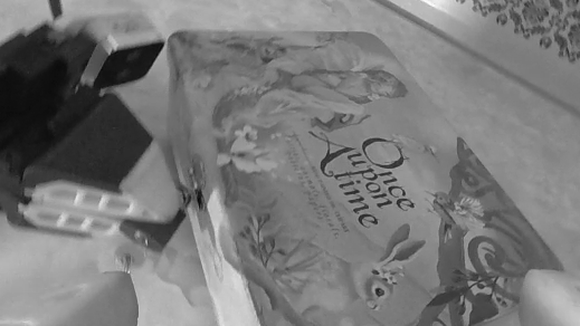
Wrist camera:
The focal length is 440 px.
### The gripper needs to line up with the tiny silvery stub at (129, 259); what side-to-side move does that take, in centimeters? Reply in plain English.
Something like 13.0 centimetres left.

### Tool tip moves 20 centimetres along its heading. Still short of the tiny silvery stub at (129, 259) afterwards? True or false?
false

